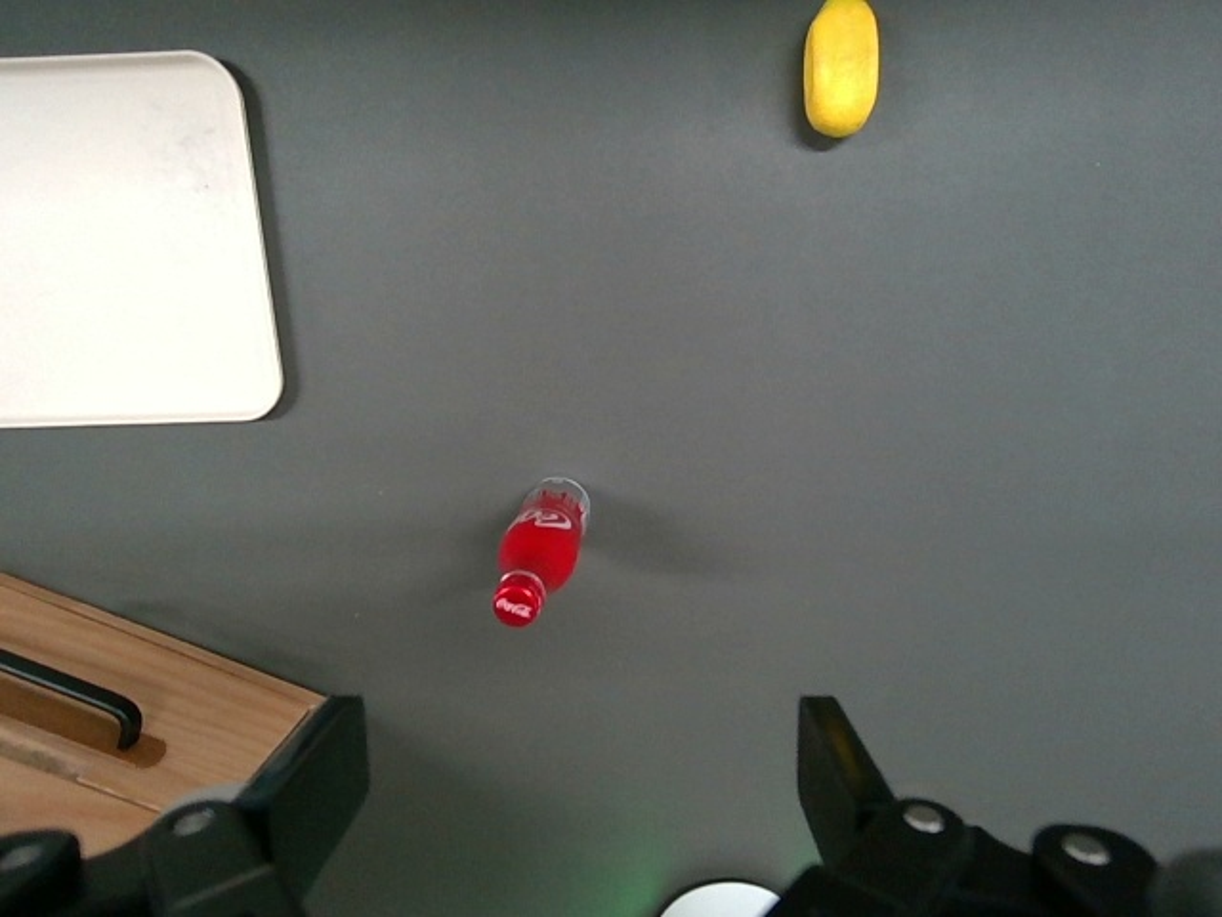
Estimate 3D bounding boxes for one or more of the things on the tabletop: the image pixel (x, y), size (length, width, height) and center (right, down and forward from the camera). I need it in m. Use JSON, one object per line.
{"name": "red coca-cola bottle", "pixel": [539, 551], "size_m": [0.049, 0.043, 0.182], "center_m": [-0.045, 0.051, 0.514]}

